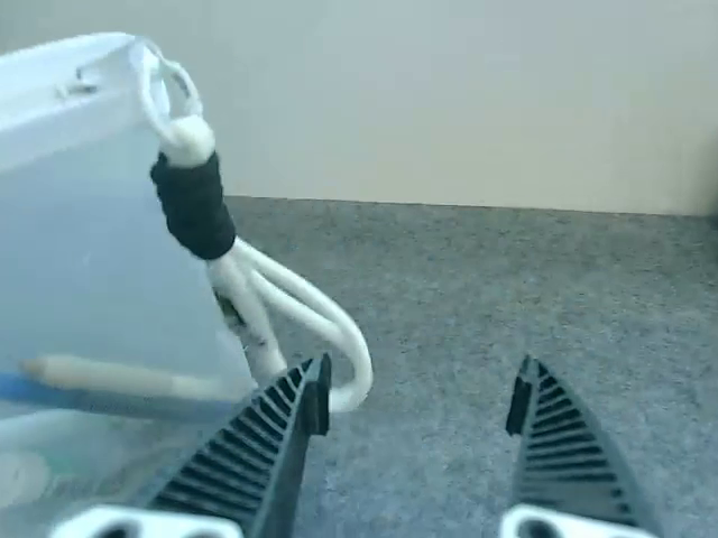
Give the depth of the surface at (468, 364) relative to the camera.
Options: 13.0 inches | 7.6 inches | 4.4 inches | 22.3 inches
13.0 inches
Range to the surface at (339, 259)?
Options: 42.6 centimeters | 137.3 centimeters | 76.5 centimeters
42.6 centimeters
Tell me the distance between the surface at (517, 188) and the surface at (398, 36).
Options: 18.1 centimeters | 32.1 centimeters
18.1 centimeters
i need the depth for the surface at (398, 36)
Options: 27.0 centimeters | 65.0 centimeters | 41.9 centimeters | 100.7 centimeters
41.9 centimeters
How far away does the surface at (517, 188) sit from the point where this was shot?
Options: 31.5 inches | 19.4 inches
19.4 inches
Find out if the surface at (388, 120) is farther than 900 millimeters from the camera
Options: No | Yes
No
